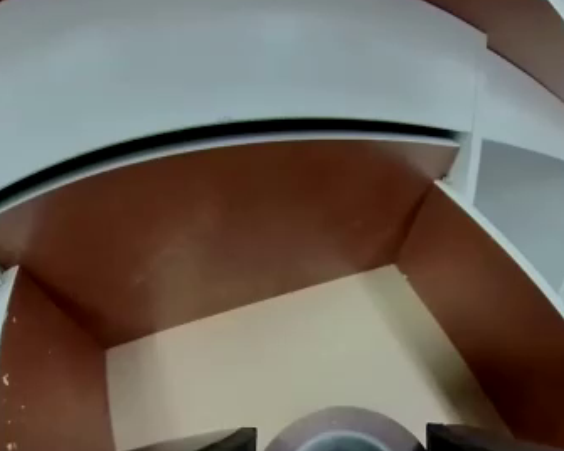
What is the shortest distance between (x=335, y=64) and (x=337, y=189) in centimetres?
6.9

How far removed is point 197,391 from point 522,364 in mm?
226

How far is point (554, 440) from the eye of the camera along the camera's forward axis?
66 millimetres

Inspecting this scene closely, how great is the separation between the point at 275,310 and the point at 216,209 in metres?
0.098

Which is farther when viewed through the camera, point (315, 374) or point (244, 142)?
point (315, 374)

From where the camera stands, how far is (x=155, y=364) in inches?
6.46

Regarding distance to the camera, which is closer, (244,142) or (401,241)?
(244,142)

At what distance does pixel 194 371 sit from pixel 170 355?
0.023 meters

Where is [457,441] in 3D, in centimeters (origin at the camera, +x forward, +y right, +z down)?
(4.6, 5.1, 6.4)

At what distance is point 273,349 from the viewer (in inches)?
6.77

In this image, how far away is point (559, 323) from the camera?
83 millimetres

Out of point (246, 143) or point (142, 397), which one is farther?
point (142, 397)

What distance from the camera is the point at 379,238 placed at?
20.4 centimetres

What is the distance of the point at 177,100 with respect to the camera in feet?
0.339

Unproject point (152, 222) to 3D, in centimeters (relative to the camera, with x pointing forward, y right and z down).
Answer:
(13.2, -6.6, -0.3)

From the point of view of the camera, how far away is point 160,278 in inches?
6.11

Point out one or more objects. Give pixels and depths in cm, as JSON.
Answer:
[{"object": "open drawer", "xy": [278, 345], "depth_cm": 17.4}]

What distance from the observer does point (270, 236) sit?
16.5 cm
